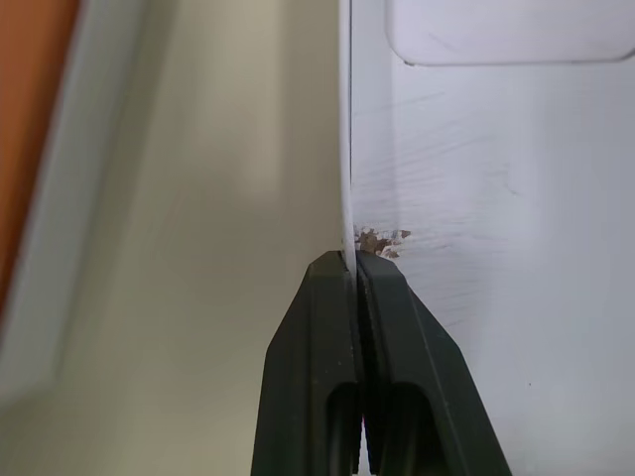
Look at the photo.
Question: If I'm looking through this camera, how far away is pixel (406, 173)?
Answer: Approximately 11.1 centimeters

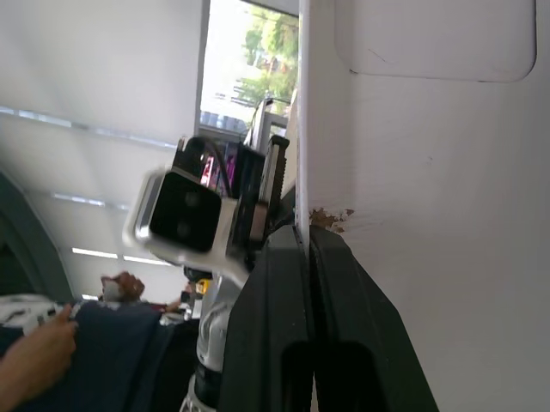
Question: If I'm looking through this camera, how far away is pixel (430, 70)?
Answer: Approximately 12.6 centimeters

